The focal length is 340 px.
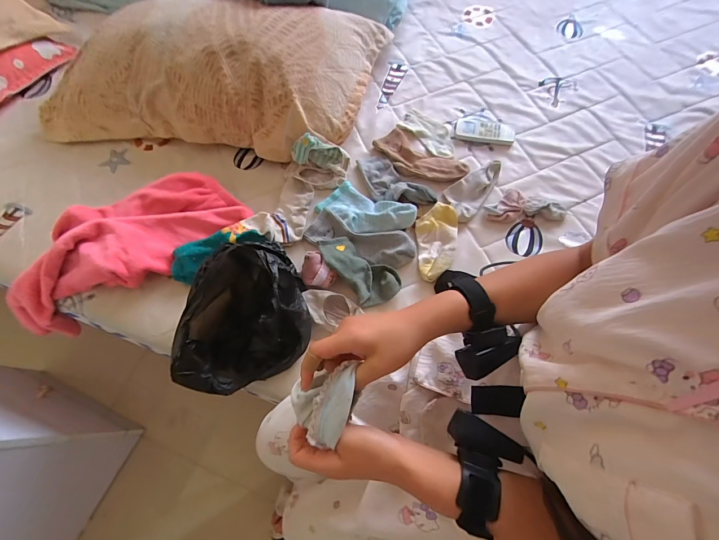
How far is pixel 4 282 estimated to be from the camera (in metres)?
0.67

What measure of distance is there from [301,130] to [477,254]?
42.6cm

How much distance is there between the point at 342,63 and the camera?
72.7cm

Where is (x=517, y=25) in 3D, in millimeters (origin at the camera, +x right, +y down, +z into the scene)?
(448, -693, 956)

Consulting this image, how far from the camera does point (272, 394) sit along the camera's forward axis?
569 mm

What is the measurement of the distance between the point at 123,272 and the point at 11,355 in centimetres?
84.0

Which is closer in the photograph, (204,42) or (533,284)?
(533,284)

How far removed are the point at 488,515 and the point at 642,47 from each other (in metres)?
1.17

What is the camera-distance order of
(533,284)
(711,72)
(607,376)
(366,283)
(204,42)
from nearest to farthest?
(607,376), (533,284), (366,283), (204,42), (711,72)

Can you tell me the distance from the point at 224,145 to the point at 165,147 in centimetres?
14.3

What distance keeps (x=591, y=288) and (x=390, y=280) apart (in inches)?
14.70

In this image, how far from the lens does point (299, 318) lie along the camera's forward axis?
1.763 feet

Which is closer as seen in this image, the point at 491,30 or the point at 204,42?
the point at 204,42

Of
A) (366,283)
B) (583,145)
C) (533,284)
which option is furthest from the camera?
(583,145)

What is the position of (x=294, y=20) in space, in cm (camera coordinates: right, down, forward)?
(-13.6, -52.4, 70.8)

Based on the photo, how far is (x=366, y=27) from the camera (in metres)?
0.79

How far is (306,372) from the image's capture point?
13.26 inches

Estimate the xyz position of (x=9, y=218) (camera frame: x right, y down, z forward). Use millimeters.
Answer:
(-726, -107, 699)

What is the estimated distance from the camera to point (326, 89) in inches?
27.28

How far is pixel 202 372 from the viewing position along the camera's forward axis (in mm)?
513

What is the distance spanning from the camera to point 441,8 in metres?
0.96

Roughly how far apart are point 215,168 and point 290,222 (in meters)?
0.22

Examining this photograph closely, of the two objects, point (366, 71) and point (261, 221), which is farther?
point (366, 71)
